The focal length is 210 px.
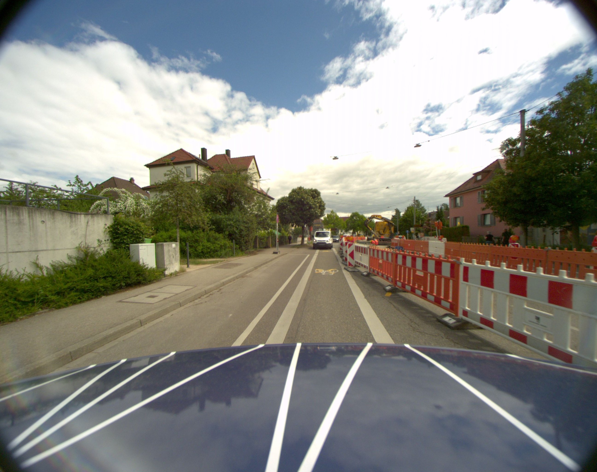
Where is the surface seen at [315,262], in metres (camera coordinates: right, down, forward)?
(0.90, 1.35, 11.84)

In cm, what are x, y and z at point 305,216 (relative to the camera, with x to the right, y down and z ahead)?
(68, -261, 2502)

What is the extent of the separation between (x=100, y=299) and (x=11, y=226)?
6.76 ft

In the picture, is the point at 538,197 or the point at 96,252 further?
the point at 538,197

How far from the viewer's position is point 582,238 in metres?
16.2

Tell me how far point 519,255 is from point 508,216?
9924mm

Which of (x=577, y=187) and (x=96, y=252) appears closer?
(x=96, y=252)

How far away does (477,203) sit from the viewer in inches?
1042

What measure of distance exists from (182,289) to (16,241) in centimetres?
330

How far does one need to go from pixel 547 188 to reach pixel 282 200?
20.9m

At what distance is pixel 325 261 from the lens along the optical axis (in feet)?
40.3

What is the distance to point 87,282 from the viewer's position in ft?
15.3

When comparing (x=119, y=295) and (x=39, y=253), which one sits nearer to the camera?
(x=39, y=253)

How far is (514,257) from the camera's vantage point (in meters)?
7.40

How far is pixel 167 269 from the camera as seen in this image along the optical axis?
7413 mm

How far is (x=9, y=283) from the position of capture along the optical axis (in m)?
3.96

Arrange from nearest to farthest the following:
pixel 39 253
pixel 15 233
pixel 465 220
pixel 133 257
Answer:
1. pixel 15 233
2. pixel 39 253
3. pixel 133 257
4. pixel 465 220

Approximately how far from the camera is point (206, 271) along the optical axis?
8990mm

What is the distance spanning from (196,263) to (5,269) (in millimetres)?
6969

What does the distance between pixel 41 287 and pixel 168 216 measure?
712cm

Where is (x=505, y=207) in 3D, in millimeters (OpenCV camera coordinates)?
(13744, -2041, 13996)

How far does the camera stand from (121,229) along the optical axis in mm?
6053

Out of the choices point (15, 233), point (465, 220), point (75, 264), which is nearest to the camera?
point (15, 233)
